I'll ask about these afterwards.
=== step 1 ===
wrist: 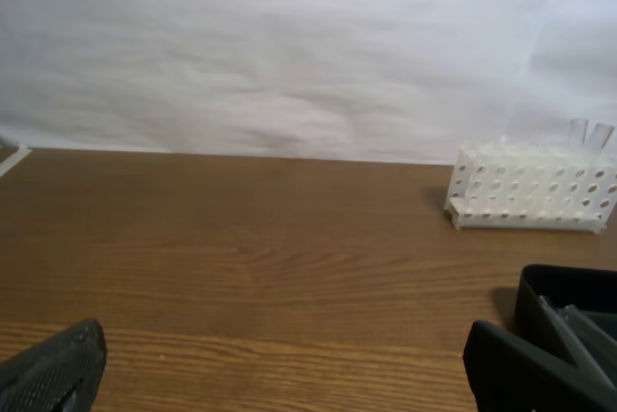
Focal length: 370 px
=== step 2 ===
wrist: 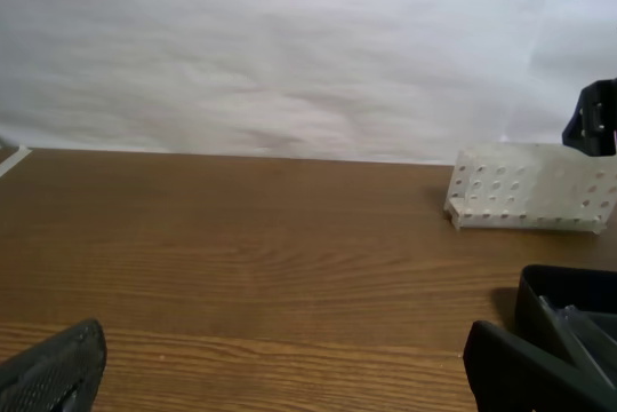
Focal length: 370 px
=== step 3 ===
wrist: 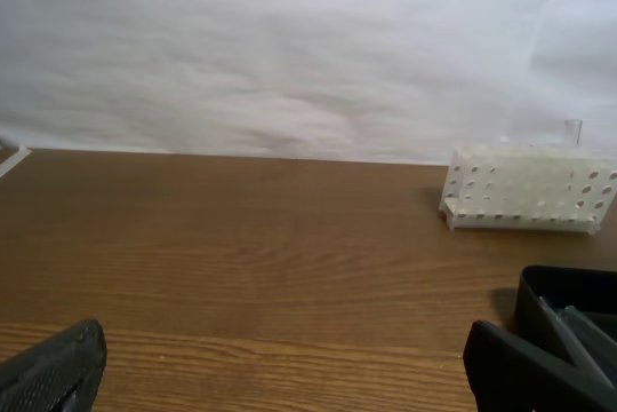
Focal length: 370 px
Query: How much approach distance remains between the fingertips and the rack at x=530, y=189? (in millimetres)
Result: 332 millimeters
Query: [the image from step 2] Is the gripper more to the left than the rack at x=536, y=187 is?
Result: Yep
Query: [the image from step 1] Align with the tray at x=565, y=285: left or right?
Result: Right
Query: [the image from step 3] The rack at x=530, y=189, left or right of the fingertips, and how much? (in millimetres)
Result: Right: 281 millimeters
